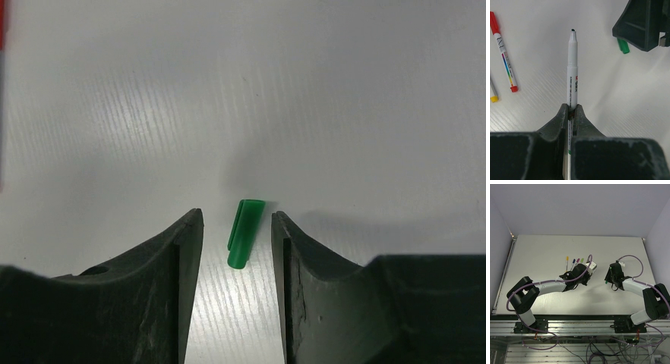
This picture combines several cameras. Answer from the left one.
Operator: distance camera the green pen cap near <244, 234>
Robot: 16.6cm.
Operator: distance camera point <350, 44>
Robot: 14.9cm.
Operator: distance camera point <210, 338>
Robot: 18.7cm.
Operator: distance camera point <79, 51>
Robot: 18.7cm.
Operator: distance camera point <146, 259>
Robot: 8.4cm.
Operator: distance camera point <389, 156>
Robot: 15.0cm.
